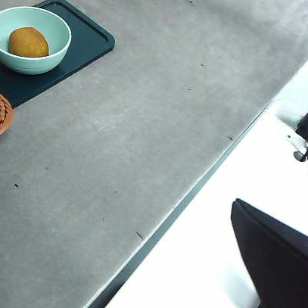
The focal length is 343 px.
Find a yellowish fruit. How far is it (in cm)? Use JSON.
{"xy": [28, 41], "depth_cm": 50.0}
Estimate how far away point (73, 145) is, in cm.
46.3
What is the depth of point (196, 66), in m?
0.61
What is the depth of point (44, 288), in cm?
35.2
